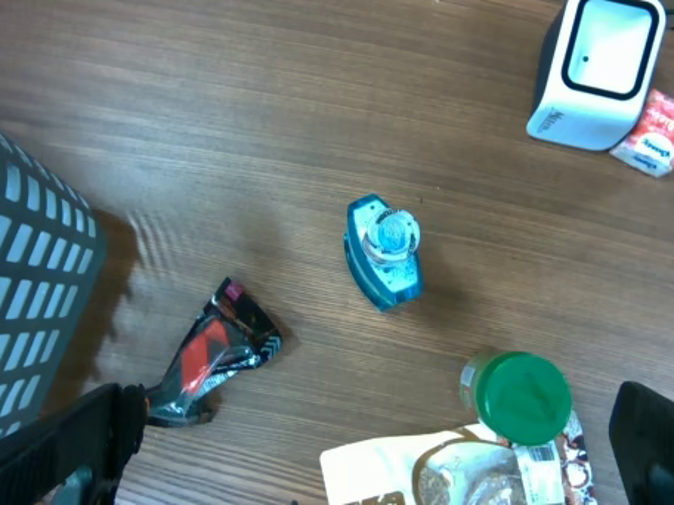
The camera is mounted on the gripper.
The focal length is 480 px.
If this photo were mirrored by mistake, on which side of the blue bottle at <383, 251> would the green-lidded jar at <521, 396> appear, left or right?
A: right
B: left
Answer:
B: left
With the origin at the blue bottle at <383, 251> and x increasing to the left in the image, is the dark wrapper at <209, 359>'s x coordinate negative or positive?
A: negative
B: positive
Answer:
B: positive
If a robot asked for the rightmost of the dark wrapper at <209, 359> and the green-lidded jar at <521, 396> picked the dark wrapper at <209, 359>, did it make a mistake?
A: yes
B: no
Answer:
A: yes
